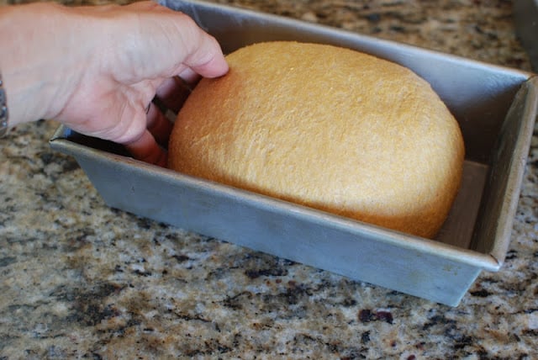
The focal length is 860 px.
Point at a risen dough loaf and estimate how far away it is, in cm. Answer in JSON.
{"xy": [325, 135], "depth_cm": 49.2}
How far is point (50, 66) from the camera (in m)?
0.456
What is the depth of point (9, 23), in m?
0.442
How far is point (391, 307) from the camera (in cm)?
50.9
